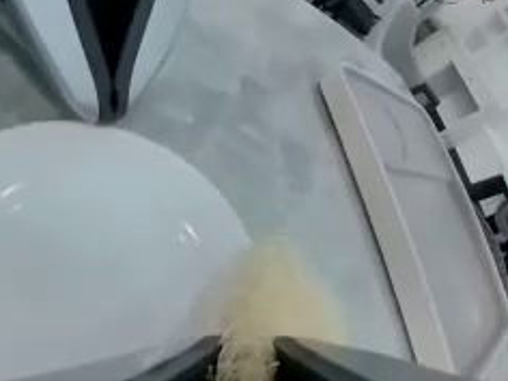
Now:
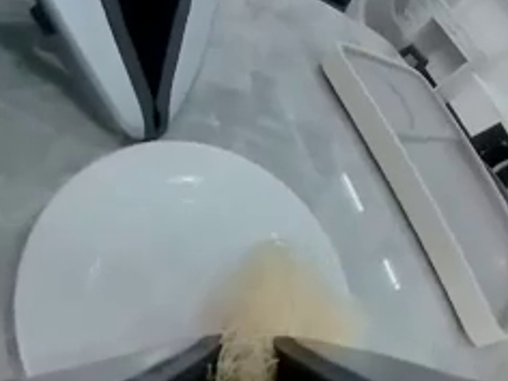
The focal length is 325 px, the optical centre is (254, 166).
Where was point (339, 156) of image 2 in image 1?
[318, 175]
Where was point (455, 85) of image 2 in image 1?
[463, 131]
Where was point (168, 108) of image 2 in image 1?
[128, 90]
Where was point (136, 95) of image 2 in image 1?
[91, 71]
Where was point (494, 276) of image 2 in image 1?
[463, 328]
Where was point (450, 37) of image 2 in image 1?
[466, 83]
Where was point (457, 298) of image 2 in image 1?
[419, 345]
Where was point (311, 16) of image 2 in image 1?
[320, 34]
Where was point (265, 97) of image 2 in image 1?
[251, 104]
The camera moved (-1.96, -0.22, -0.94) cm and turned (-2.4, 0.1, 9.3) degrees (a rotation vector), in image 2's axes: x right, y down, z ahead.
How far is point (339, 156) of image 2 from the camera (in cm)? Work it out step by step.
Match in image 1: (318, 175)
Lens distortion: small
Without the rotation = (318, 175) rotated by (2.4, -0.1, -9.3) degrees = (317, 151)
Shift in x = 317 - 339 = -22 px
Pixels from centre = 317 - 254 = 63 px
Depth = (focal length × move right - pixels from centre × move ahead) / shift = (325 × (-1.96) - 63 × (-0.94)) / (-22) = (-637 - (-59.22)) / (-22) = -577.78 / (-22) = 26.3 cm
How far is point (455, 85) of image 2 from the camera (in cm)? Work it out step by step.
Match in image 1: (463, 131)
Lens distortion: too large to triangulate
Estimated depth ≈ 281.9 cm
